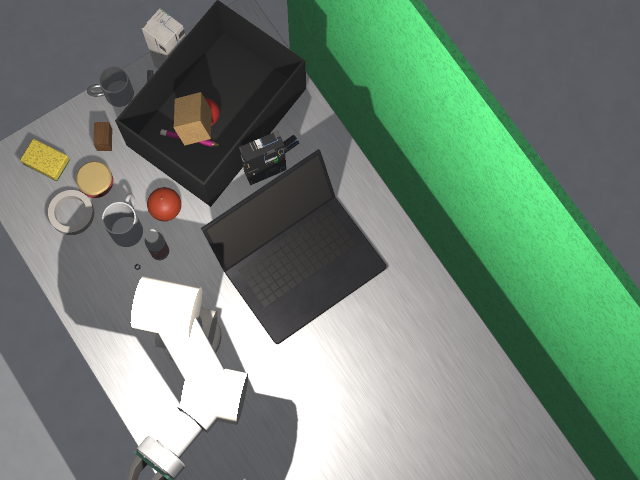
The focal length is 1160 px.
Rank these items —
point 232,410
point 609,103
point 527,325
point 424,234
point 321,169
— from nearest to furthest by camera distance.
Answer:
point 232,410, point 321,169, point 527,325, point 424,234, point 609,103

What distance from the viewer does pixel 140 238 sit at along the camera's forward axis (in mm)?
2759

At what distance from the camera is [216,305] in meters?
2.722

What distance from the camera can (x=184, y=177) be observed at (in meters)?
2.691

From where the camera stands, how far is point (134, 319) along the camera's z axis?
226.0 centimetres

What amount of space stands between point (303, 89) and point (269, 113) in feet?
0.548

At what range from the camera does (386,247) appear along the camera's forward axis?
2759 millimetres

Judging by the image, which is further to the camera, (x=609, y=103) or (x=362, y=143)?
(x=609, y=103)

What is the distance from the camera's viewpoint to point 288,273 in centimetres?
272.9

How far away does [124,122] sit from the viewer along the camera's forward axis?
270.5cm

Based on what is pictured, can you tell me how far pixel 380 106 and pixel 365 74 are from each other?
0.094 metres

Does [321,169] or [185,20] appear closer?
[321,169]

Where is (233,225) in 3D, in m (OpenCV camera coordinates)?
(-0.195, -0.033, 2.619)

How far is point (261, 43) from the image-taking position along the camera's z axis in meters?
2.782

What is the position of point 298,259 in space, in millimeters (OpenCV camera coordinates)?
(-51, 46, 2739)

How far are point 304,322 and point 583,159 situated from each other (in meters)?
1.418

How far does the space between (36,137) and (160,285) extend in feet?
2.492
